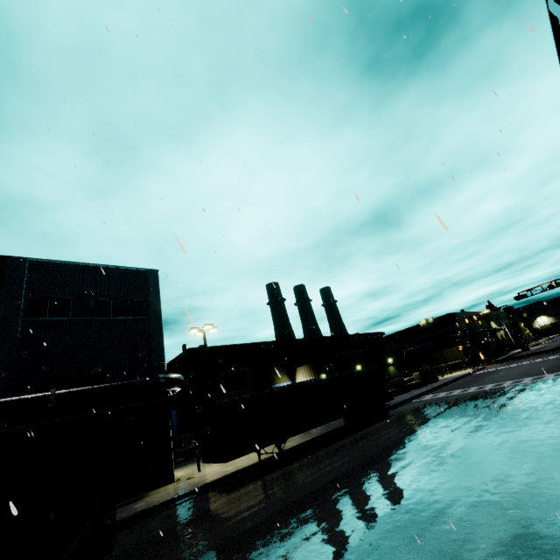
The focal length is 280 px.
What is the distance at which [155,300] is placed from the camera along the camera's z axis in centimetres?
2175

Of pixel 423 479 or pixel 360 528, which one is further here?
pixel 423 479

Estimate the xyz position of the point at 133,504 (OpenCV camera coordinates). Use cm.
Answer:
(-754, 1155, 1441)

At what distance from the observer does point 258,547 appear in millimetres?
7340

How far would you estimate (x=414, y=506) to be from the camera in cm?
735

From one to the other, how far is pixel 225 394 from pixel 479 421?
25682 millimetres

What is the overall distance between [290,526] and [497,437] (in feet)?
28.6

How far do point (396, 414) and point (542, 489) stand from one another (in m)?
17.7

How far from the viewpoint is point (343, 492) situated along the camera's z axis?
953 cm

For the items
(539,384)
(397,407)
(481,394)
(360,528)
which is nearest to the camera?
(360,528)

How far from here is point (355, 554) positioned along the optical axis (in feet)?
19.6

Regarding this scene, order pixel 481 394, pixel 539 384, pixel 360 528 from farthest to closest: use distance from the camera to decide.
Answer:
1. pixel 481 394
2. pixel 539 384
3. pixel 360 528

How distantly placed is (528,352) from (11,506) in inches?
3035

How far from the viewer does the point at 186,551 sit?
8164mm

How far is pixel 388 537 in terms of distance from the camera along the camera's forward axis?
247 inches

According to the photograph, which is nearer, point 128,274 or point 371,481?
point 371,481

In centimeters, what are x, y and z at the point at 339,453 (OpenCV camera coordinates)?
(315, 927, 1494)

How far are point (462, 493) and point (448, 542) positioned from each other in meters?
2.27

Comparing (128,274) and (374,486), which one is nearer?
(374,486)

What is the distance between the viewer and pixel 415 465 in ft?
33.6

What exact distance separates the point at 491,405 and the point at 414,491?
12463mm

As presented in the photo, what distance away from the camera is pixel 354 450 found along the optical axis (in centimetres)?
1480

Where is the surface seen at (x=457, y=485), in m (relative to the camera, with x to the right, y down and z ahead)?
(4.99, 5.78, 7.89)
